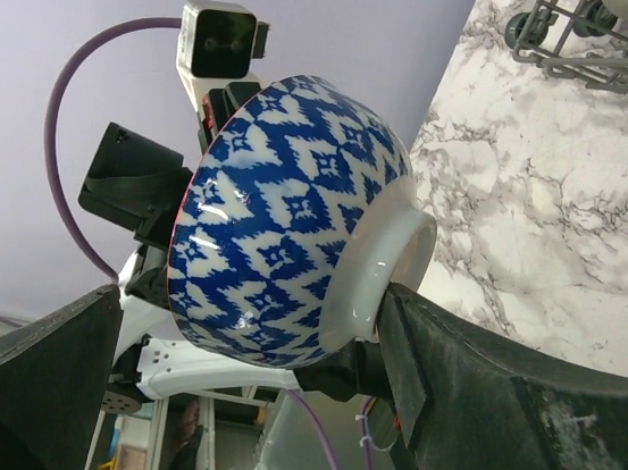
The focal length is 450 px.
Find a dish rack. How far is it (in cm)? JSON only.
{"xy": [578, 26], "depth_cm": 37.0}
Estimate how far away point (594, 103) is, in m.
0.38
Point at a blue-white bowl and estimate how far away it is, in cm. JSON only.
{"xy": [281, 191], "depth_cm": 12.7}
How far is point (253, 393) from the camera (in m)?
2.78
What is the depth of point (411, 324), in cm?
11.7
